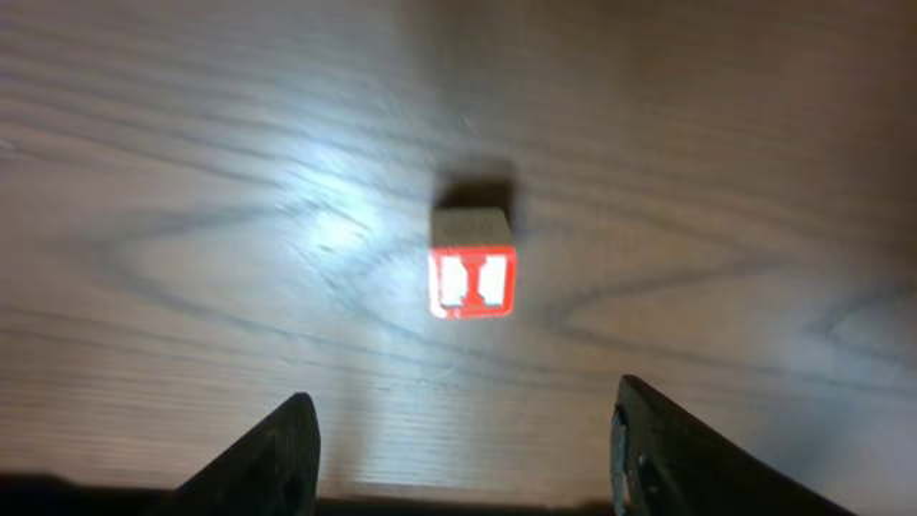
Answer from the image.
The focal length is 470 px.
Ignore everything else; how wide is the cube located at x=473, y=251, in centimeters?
2.9 cm
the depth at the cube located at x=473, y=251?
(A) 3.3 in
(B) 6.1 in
B
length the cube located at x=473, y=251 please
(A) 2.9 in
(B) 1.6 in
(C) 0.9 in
B
